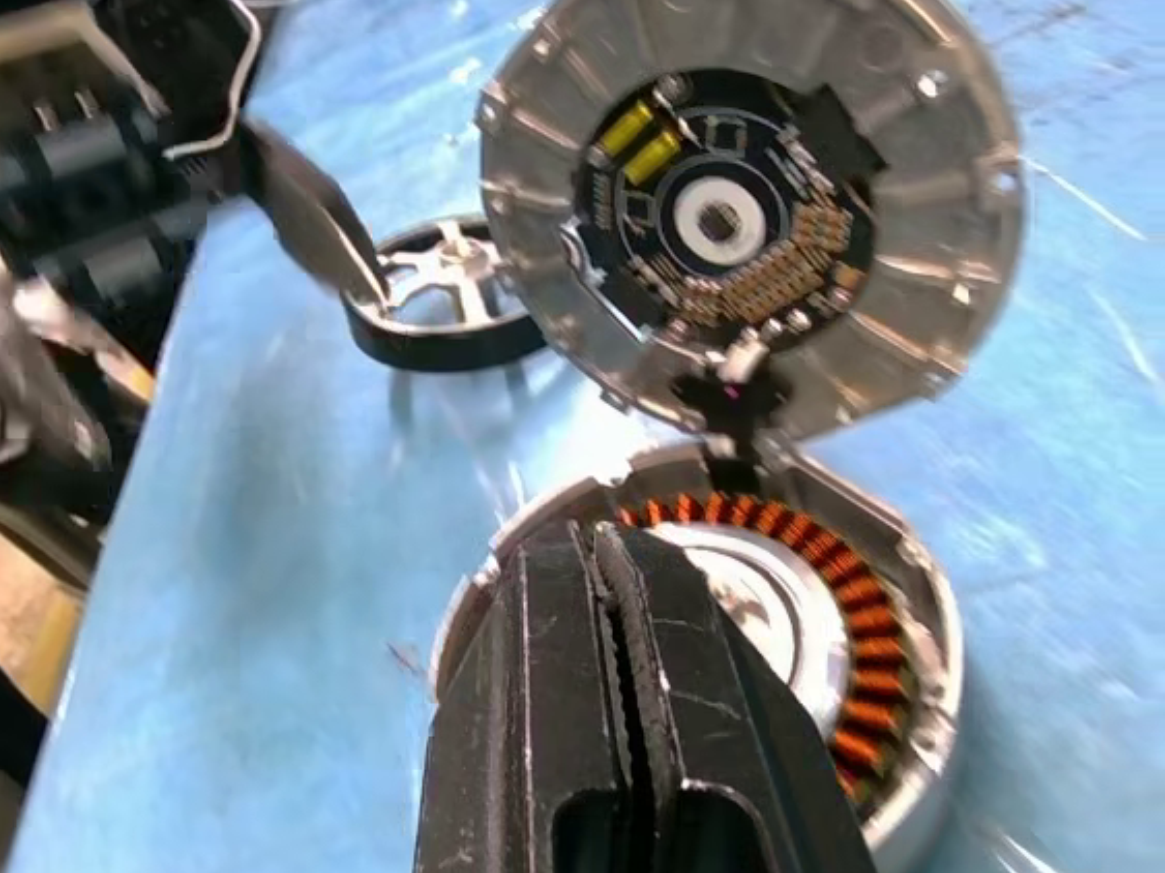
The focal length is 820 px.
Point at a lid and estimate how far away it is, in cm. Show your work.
Pixel: (756, 187)
Opposite edges: (485, 205), (1021, 205)
Apparent span = 1021 − 485 = 536 px
Actual span ≈ 8.5 cm
Distance = focal length × actual span / apparent span = 820 × 8.5 / 536 = 13.0 cm
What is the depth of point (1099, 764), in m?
0.134
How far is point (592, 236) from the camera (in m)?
0.151
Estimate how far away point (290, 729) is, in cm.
20.7
